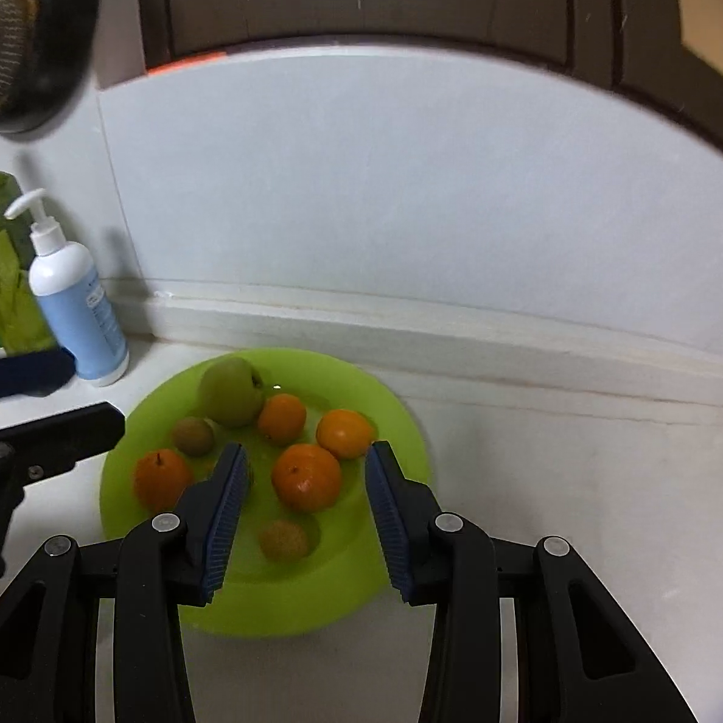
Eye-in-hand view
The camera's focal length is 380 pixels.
To tow the green apple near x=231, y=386 toward the nearer side edge of the picture, do you pull it left?
1. no
2. yes
2.
Would the centre of the photo get closer to the green apple if the green apple were nudged slightly leftward?
1. no
2. yes
1.
